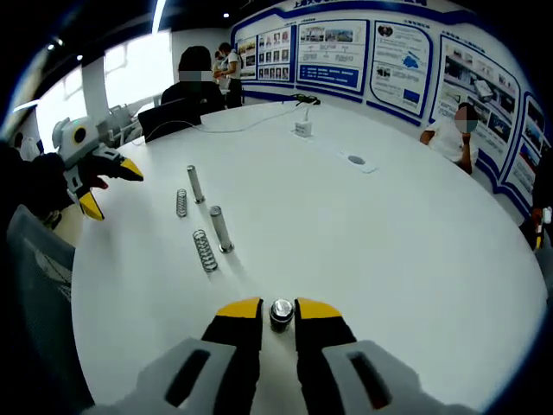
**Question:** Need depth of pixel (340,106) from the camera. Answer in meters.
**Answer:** 2.020

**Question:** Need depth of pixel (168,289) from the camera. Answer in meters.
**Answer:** 0.152

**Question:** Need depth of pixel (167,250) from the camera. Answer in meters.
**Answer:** 0.187

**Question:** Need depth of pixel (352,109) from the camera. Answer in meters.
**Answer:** 1.907

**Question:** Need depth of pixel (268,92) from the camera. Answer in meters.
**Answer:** 3.036

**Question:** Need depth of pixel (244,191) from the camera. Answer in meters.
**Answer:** 0.271

